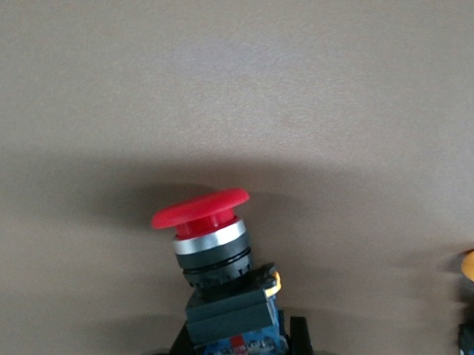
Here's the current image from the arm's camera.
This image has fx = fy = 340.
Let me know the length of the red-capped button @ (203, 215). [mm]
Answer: 33mm
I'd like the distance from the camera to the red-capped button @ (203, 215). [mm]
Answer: 127mm
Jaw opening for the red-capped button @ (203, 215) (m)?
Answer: 0.015m
